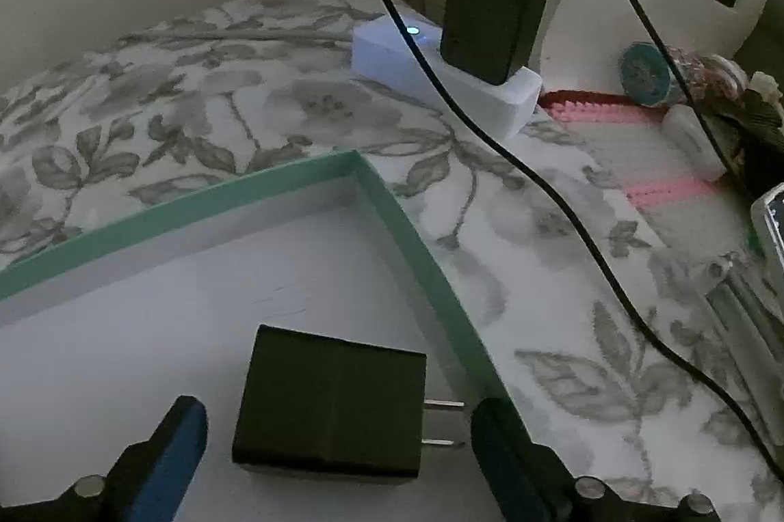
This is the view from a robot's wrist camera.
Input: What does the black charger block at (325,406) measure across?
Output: 2.0 inches
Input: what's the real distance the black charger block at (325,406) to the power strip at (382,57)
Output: 8.2 inches
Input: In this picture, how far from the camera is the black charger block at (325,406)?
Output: 4.4 inches
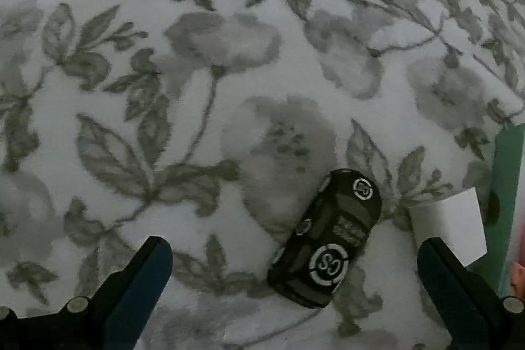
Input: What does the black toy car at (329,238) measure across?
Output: 1.3 inches
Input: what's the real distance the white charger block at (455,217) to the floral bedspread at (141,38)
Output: 8.1 inches
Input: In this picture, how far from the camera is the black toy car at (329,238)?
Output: 5.2 inches
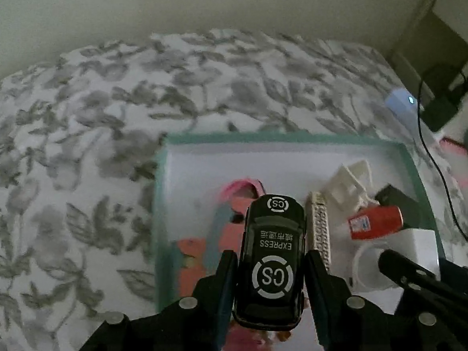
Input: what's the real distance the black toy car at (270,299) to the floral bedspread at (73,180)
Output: 10.0 inches
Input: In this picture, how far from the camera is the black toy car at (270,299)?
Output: 3.8 inches
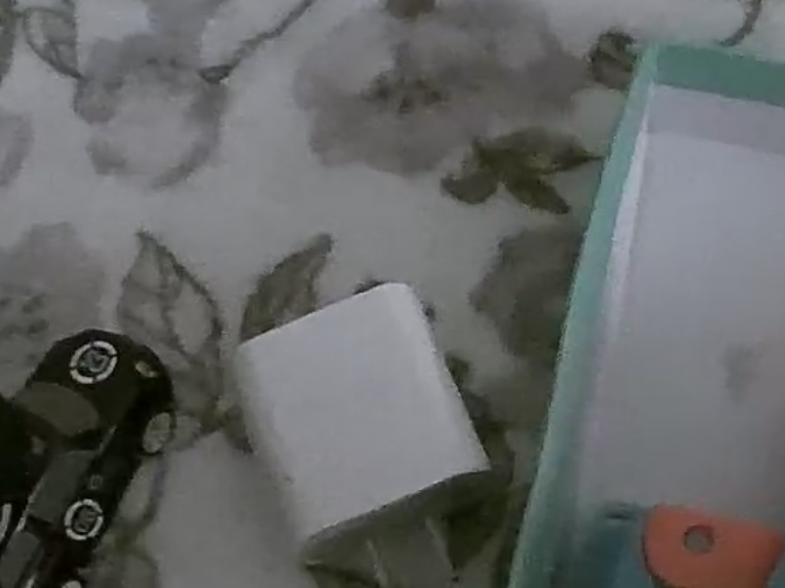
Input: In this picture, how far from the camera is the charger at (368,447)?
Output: 6.0 inches
